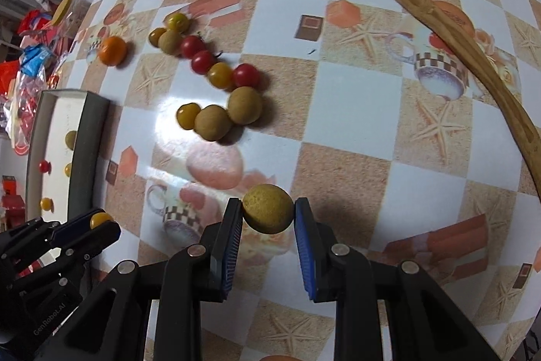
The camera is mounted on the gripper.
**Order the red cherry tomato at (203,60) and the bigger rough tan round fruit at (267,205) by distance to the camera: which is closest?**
the bigger rough tan round fruit

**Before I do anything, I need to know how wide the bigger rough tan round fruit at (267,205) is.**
25 mm

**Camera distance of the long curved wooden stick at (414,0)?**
144 mm

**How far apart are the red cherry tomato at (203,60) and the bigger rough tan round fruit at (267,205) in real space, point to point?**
132 mm

